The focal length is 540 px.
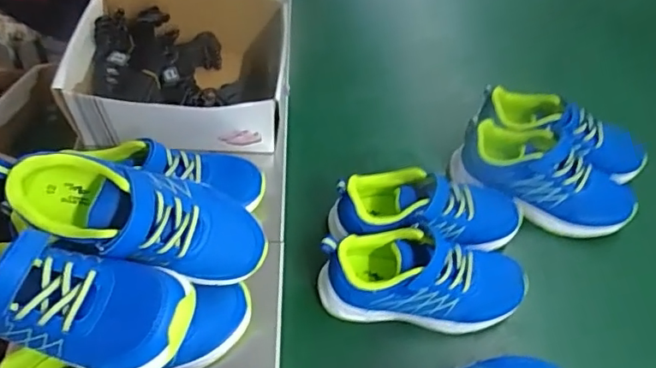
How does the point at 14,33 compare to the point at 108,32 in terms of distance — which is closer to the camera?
the point at 108,32

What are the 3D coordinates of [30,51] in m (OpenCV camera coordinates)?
(-0.592, -0.263, 1.069)

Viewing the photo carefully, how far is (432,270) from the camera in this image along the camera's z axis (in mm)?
498

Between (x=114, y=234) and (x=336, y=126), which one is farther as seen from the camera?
(x=336, y=126)

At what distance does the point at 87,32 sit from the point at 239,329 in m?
0.387

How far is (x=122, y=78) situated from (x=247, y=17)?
0.566 feet

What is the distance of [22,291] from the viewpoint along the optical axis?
36.7cm

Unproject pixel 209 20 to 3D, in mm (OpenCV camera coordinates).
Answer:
(-151, -208, 684)

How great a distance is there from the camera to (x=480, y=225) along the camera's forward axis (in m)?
0.573

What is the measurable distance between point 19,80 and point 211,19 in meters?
0.482

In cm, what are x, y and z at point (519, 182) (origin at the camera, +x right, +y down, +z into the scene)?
(21.5, -0.1, 60.4)

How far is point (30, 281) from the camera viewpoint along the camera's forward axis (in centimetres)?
36.9

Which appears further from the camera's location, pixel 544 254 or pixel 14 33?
pixel 14 33

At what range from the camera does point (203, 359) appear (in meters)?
0.475

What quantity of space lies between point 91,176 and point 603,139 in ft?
1.842

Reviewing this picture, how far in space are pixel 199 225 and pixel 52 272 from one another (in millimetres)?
111

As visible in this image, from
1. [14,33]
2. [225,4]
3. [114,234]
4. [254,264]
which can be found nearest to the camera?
[114,234]

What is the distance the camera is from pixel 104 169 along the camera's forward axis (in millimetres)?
411

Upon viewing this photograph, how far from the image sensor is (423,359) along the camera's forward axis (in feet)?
1.721

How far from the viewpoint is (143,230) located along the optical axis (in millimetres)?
403

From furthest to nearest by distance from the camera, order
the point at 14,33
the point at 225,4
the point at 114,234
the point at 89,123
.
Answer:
the point at 14,33 → the point at 225,4 → the point at 89,123 → the point at 114,234

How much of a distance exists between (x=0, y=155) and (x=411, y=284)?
2.475ft

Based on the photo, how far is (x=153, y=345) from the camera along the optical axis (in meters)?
0.356
